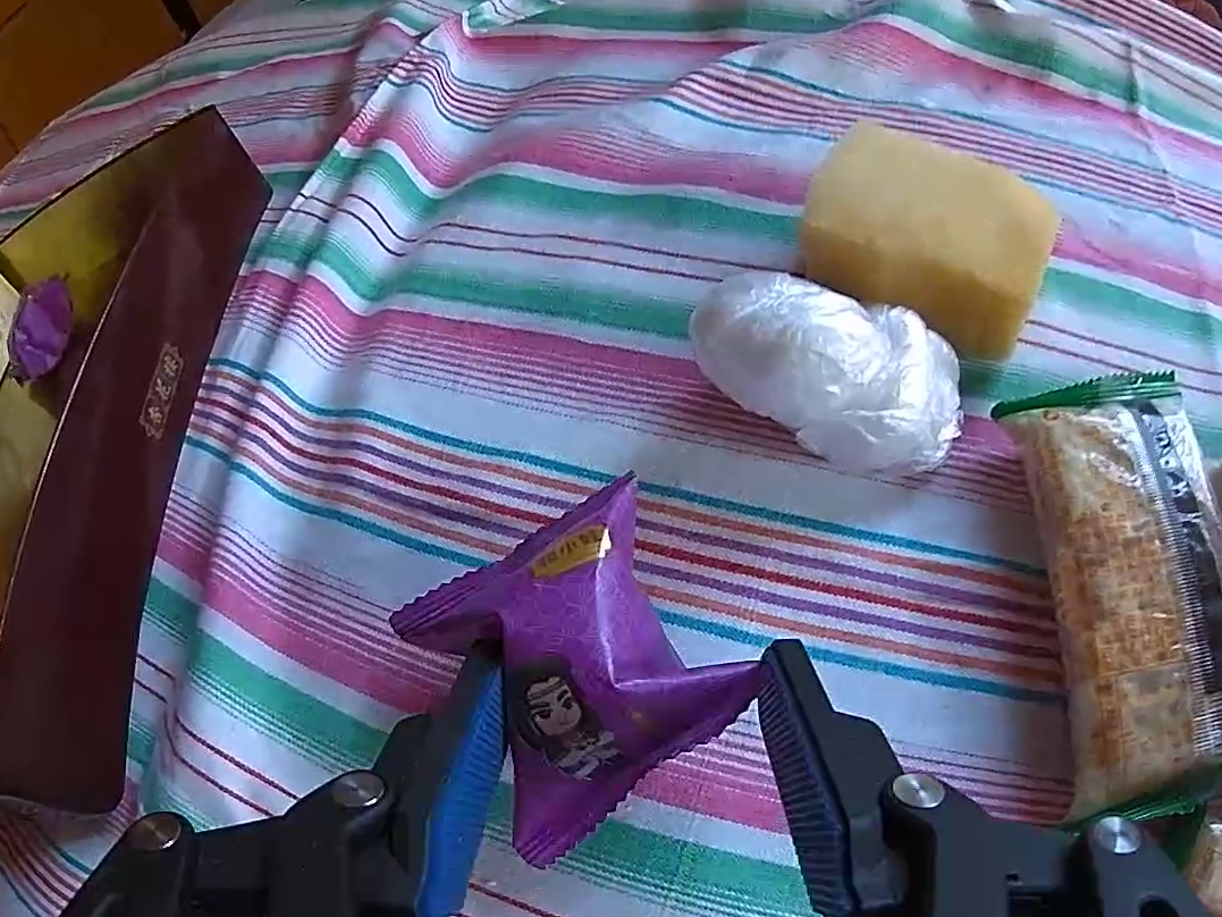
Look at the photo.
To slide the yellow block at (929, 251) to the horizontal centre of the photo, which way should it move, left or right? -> left
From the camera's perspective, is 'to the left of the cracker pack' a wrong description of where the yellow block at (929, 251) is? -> no
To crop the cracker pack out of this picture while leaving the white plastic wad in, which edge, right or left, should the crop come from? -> right
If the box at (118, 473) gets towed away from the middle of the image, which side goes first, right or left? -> left
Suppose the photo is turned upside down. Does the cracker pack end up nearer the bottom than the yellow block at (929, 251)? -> no
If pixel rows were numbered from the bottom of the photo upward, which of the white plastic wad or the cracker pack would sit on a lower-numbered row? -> the cracker pack
